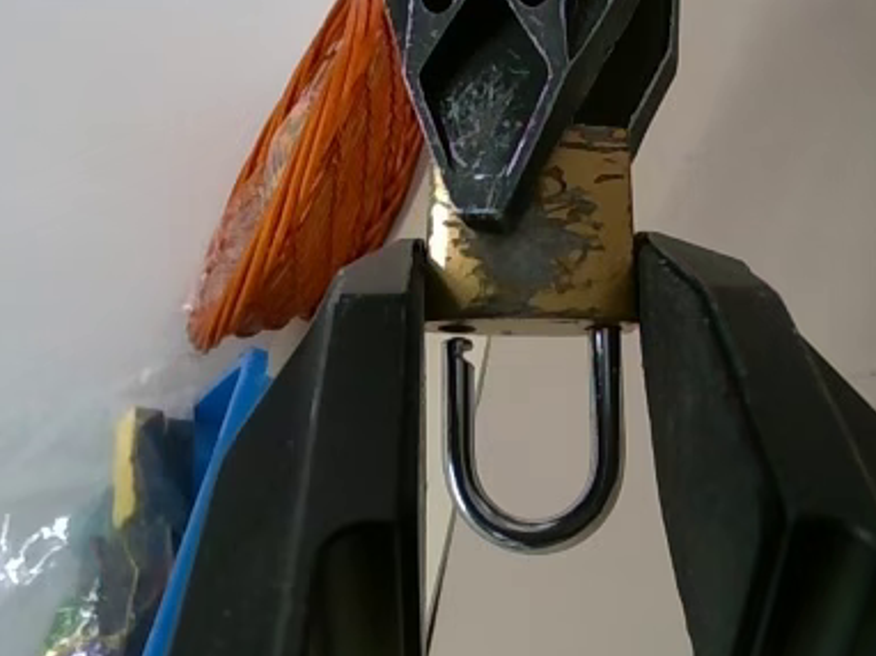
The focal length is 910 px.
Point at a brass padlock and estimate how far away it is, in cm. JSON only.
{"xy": [526, 271], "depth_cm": 9.4}
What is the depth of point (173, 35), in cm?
76.7
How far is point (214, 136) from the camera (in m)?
0.75
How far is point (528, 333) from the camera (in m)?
0.10
